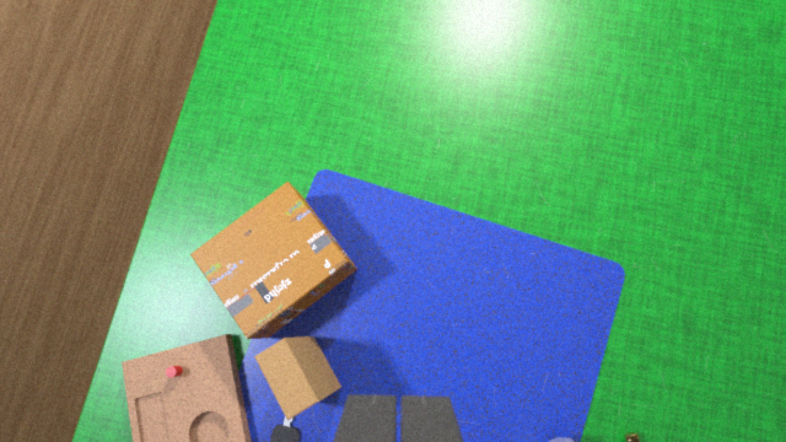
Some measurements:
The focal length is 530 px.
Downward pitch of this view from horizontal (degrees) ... 78
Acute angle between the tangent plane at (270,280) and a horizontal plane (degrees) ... 0
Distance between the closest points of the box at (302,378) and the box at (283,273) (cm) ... 1.9
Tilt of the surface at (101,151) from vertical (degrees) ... 0
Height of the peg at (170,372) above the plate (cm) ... 1.2
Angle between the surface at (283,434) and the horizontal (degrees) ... 0
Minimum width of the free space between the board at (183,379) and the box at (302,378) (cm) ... 4.5
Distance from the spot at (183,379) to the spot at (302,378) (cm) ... 13.9
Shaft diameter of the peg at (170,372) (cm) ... 0.8
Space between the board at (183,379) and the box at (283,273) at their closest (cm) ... 2.3
